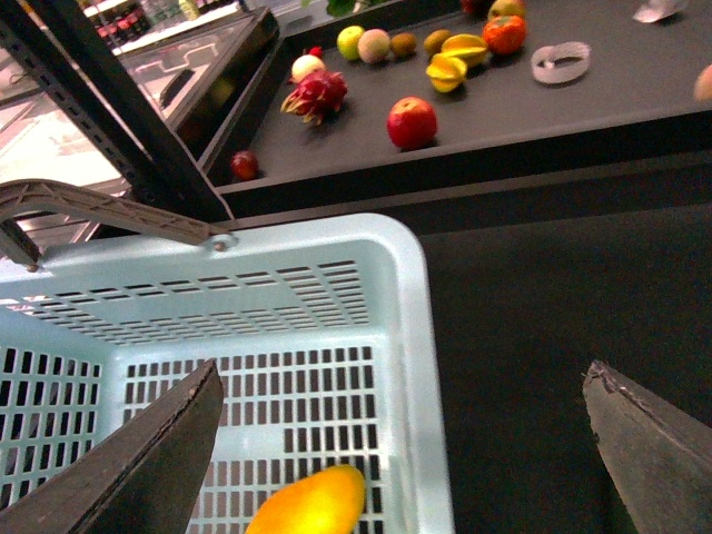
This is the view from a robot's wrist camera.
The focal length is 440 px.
**How far does pixel (316, 505) sit from pixel (61, 443)?
1) 0.05 metres
2) 0.12 metres
3) 0.55 metres
4) 0.25 metres**
4

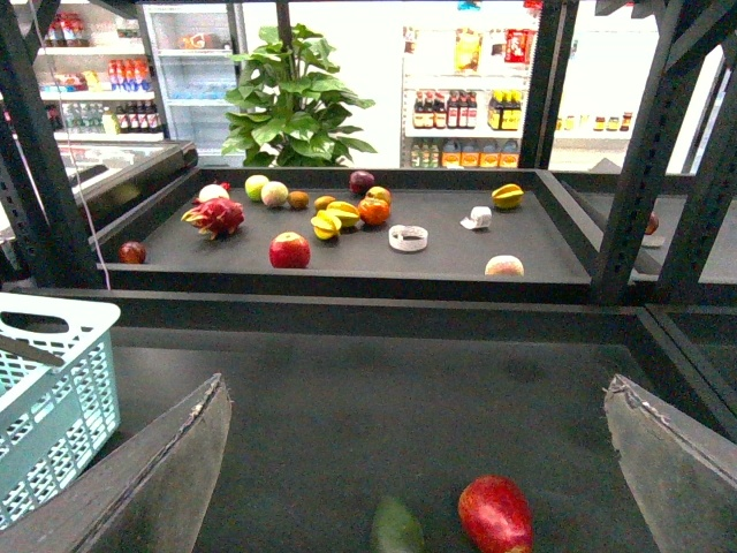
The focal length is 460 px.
**How far does pixel (441, 370) sit from pixel (387, 217)?
1) 0.26 metres
2) 0.94 metres
3) 0.40 metres
4) 0.61 metres**
4

